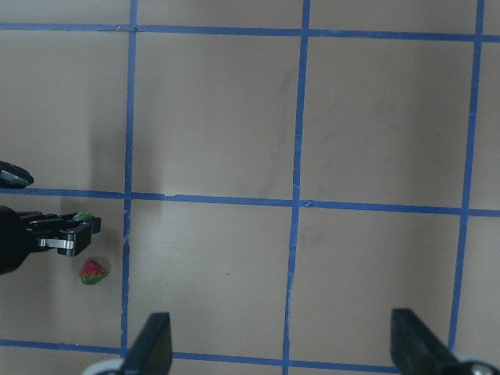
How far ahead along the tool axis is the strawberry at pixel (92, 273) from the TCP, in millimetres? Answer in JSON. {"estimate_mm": 345}
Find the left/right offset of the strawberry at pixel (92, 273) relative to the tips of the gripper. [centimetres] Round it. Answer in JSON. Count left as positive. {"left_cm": 24}
